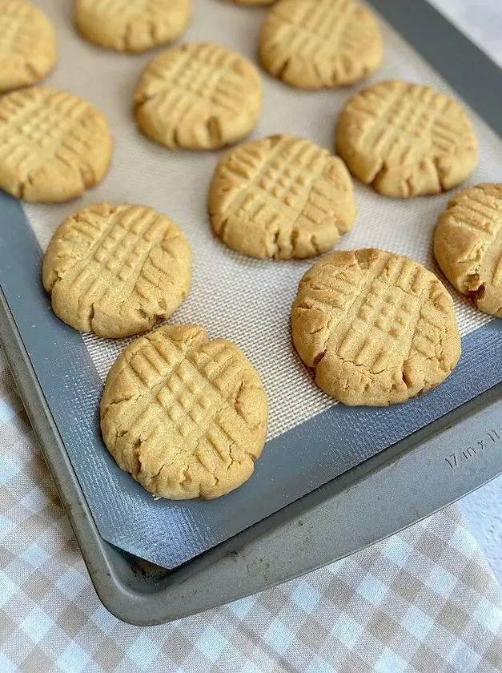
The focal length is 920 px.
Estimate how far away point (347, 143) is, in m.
0.413
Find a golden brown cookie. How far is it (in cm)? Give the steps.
Position in the image: (184, 414)
Edges: (144, 337), (226, 493)
Size in pixels = sqrt((226 - 144)**2 + (493 - 337)**2) = 176 px
Physical size ~ 6.5 cm
Depth = focal length * physical size / size in pixels = 920 * 6.5 / 176 = 34.0 cm
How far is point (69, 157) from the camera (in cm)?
40.0
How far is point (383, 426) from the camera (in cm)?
34.8
